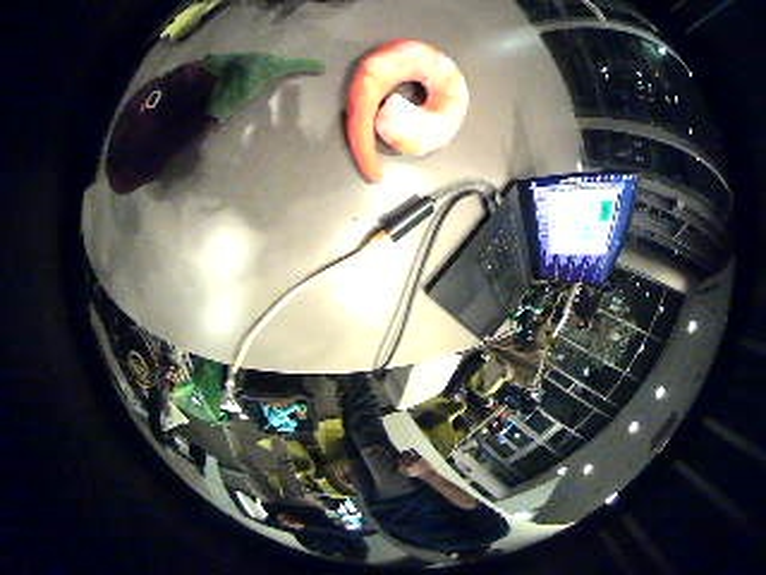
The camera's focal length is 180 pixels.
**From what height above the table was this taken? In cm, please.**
18cm

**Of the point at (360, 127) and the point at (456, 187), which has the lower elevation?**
The point at (456, 187)

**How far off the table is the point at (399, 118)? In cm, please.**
3cm

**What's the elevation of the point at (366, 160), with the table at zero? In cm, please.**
2cm

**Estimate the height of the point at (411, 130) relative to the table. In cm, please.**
4cm

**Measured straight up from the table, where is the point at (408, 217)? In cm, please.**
2cm

